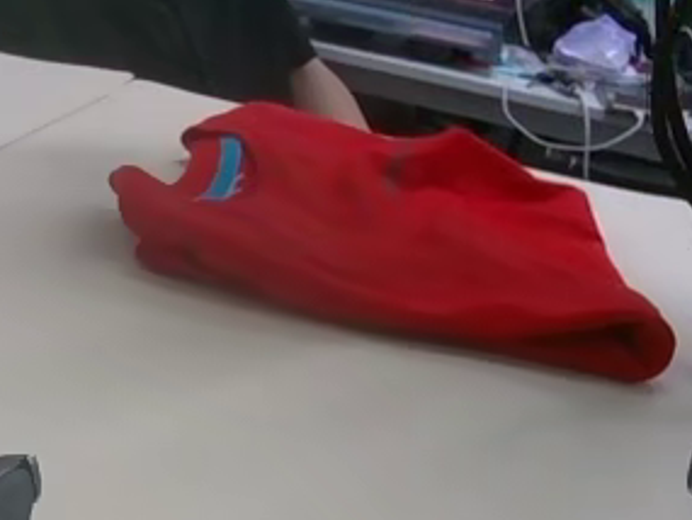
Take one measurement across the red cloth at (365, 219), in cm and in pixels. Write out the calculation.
Real size: about 21.2 cm
Edges: (122, 169), (614, 271)
Size in the image = sqrt((614 - 122)^2 + (271 - 169)^2) = 502 px
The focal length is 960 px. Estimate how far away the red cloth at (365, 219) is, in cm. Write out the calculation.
Depth = focal length * real size / size in the image = 960 * 21.2 / 502 = 40.5 cm
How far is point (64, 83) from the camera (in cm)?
67.0
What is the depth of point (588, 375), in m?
0.350
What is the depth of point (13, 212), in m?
0.401
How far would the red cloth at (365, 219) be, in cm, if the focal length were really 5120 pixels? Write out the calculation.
Depth = focal length * real size / size in the image = 5120 * 21.2 / 502 = 216.2 cm
